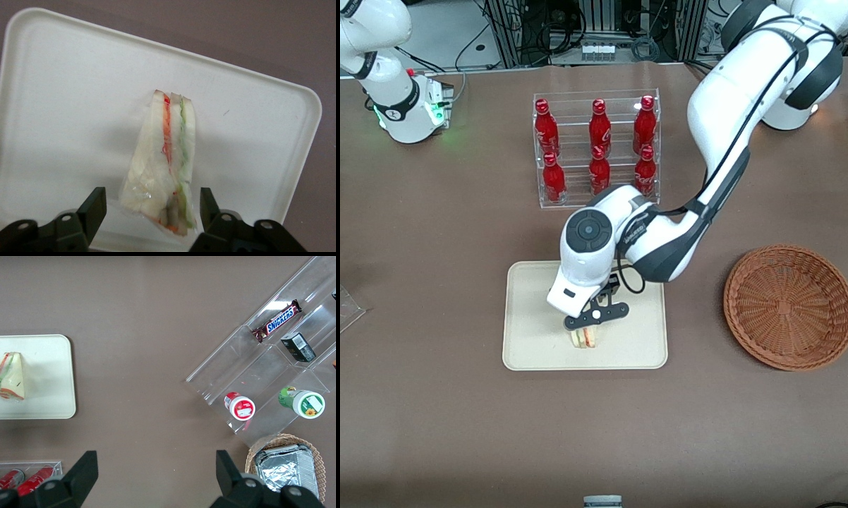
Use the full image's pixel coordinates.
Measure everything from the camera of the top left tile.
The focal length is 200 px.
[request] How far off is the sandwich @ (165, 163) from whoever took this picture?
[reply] approx. 20.9cm
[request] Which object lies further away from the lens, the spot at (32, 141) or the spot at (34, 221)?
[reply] the spot at (32, 141)
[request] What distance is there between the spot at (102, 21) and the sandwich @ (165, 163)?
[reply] approx. 17.5cm
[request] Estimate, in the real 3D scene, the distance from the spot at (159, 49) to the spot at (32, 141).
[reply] approx. 18.7cm
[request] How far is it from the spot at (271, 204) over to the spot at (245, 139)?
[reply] approx. 10.4cm
